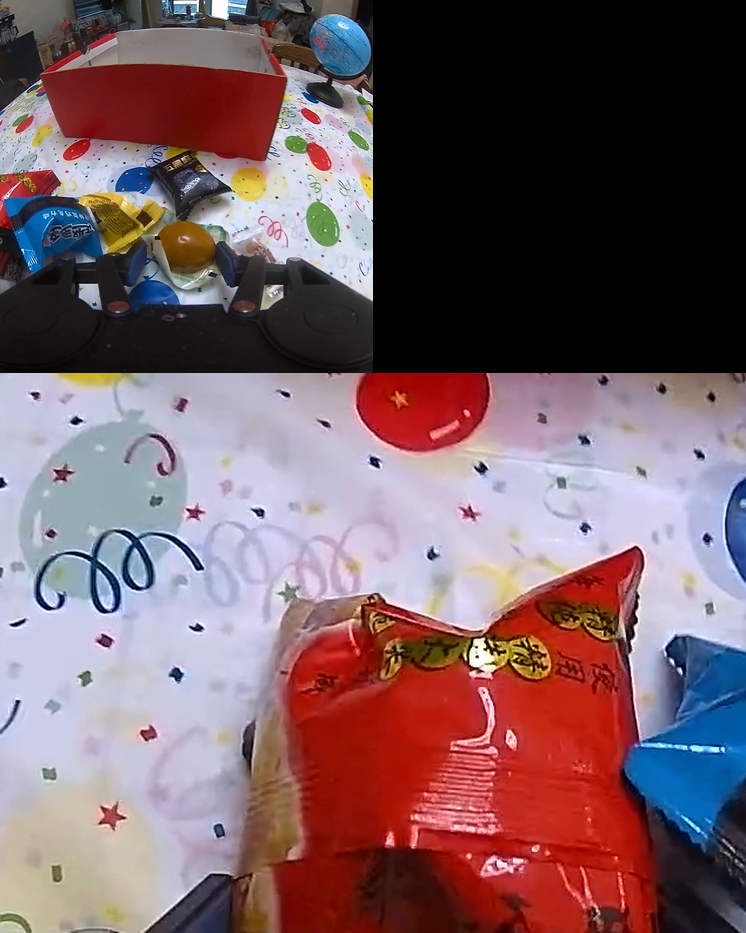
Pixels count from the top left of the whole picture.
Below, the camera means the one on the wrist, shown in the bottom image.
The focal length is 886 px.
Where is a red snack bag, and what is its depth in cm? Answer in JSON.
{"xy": [463, 804], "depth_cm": 12.0}
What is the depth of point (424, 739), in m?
0.124
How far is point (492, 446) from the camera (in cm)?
22.9
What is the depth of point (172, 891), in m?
0.177
